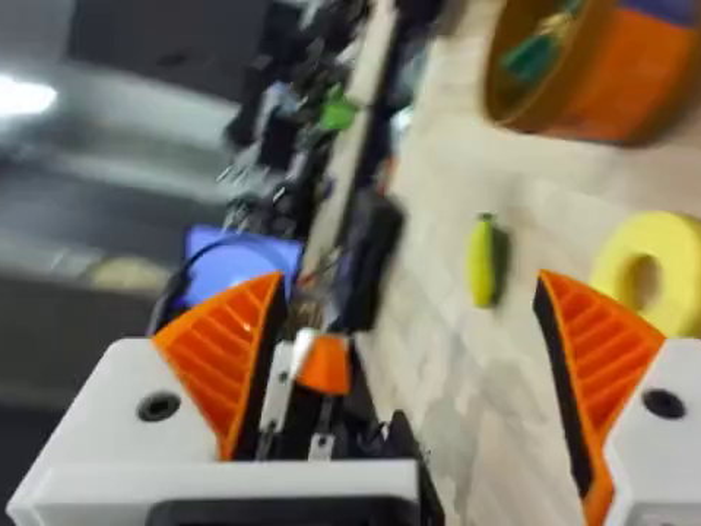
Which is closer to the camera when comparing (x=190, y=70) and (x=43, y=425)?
(x=43, y=425)

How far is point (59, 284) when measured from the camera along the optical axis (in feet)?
12.634

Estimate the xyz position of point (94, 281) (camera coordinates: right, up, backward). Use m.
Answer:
(-1.780, -0.126, -3.893)

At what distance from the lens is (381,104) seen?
274.6 cm

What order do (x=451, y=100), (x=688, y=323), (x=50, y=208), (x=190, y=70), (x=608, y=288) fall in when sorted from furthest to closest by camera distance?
(x=190, y=70) > (x=50, y=208) > (x=451, y=100) > (x=608, y=288) > (x=688, y=323)

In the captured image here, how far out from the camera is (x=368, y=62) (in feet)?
9.980

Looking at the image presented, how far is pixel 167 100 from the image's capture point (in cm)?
464.9

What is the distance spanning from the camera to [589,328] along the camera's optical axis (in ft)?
0.450

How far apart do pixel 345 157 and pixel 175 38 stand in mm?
2313

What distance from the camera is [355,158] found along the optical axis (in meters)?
2.788

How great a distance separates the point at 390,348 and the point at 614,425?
2.389 feet

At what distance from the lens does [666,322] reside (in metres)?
0.271

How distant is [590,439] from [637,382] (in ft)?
0.065

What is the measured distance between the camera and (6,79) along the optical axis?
4.339 metres

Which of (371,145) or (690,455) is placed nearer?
(690,455)

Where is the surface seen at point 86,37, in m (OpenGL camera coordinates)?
(-2.072, 1.787, -4.373)

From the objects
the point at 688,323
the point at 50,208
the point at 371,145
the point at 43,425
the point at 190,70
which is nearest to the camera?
the point at 688,323

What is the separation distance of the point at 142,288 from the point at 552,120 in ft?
13.216

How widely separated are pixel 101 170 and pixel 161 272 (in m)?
1.284

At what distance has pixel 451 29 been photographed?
87.1 cm

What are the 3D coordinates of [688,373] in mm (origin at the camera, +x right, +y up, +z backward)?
(76, -25, -115)

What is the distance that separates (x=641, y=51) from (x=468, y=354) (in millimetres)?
338

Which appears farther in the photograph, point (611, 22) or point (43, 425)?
point (43, 425)
